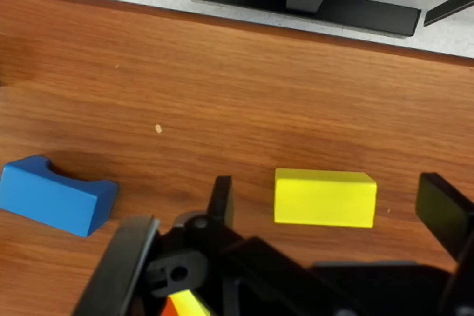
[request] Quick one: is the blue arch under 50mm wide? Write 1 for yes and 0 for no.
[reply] 1
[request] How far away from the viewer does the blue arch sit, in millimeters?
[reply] The camera is separated from the blue arch by 217mm.
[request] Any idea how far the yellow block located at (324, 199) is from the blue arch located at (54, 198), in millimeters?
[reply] The real-world distance between the yellow block and the blue arch is approximately 171mm.
